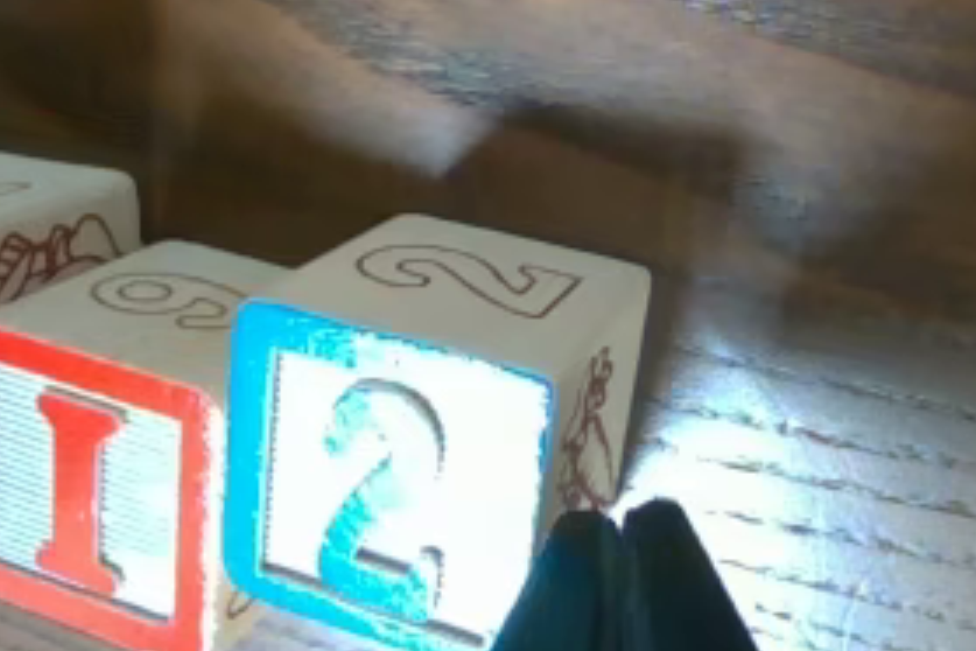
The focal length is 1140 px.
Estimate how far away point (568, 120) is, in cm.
11.7
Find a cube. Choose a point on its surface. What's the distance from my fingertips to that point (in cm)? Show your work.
Where the fingertips would meet: at (602, 590), depth: about 9.5 cm
Cube: at (432, 351), depth: about 9.2 cm
Forward = object depth - fingertip depth = 9.2 - 9.5 = -0.3 cm
Right of the fingertips: about -1.4 cm
Down from the fingertips: about -2.0 cm
Straight-line distance = sqrt(forward^2 + right^2 + down^2) = sqrt((-0.3)^2 + (-1.4)^2 + (-2.0)^2) = 2.5 cm
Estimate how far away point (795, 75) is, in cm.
10.9
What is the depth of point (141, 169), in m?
0.13
